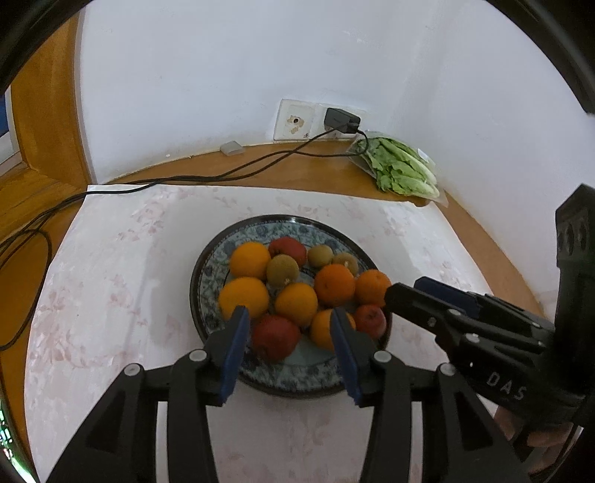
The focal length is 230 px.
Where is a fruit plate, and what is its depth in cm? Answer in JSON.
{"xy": [308, 373], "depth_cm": 15.0}
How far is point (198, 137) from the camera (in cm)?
30.6
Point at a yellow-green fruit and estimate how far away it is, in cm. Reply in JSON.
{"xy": [282, 269], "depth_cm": 16.8}
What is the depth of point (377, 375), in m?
0.07
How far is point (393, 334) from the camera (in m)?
0.20
